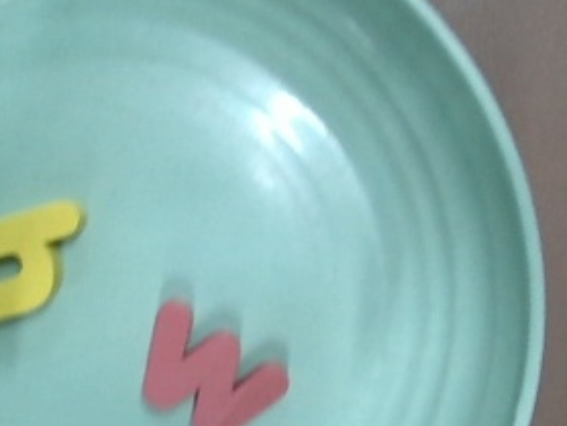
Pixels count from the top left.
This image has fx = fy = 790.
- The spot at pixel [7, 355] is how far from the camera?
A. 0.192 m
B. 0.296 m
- A. 0.192 m
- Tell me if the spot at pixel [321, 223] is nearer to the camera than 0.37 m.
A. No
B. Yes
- B. Yes
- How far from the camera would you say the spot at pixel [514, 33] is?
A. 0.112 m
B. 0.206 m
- B. 0.206 m
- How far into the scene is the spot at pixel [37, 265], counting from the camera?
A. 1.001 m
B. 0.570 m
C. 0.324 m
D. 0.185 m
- D. 0.185 m
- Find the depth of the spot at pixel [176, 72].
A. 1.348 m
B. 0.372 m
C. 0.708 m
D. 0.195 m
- D. 0.195 m
